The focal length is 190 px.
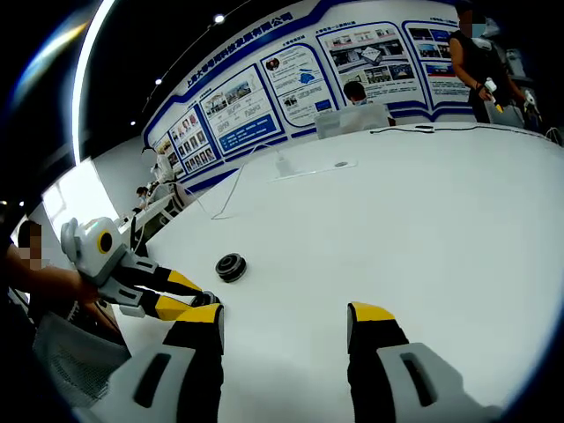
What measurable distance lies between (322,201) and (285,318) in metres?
0.233

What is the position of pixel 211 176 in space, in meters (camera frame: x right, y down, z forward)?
(-1.366, -0.762, 3.165)

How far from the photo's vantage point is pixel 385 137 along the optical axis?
62.1 centimetres

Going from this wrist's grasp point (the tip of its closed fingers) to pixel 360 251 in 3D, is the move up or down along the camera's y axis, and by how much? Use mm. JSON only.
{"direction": "up", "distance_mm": 23}

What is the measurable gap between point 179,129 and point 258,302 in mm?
3666

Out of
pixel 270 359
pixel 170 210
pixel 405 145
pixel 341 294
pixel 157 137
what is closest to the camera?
pixel 270 359

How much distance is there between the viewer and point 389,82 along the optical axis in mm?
1359

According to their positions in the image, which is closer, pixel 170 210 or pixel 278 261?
pixel 278 261

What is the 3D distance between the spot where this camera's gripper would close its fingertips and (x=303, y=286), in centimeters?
6.7

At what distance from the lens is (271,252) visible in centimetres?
26.5

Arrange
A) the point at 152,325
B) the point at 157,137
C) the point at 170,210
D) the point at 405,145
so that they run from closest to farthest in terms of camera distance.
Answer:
1. the point at 152,325
2. the point at 405,145
3. the point at 170,210
4. the point at 157,137

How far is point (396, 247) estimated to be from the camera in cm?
18.2

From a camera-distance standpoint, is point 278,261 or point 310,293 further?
point 278,261

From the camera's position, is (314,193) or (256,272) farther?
(314,193)

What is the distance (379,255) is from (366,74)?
2.148 meters

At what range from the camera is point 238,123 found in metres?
2.359

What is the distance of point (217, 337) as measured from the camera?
7.0cm

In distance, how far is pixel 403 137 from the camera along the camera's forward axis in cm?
54.6

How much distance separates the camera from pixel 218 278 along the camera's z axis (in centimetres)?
25.2

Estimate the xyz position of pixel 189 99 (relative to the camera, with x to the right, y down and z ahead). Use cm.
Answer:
(-158.2, -197.1, 231.4)

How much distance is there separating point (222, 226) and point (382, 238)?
0.339 m

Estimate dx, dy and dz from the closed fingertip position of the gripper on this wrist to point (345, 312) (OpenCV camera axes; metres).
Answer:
(0.049, 0.022, 0.019)

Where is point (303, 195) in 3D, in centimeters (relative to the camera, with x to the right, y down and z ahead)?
(3.9, -5.0, 40.3)

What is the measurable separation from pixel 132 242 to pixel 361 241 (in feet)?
1.807

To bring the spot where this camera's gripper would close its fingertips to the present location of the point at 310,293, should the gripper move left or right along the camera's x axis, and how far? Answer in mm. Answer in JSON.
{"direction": "right", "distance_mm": 22}

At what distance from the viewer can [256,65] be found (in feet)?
5.715

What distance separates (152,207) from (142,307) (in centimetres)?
205.7
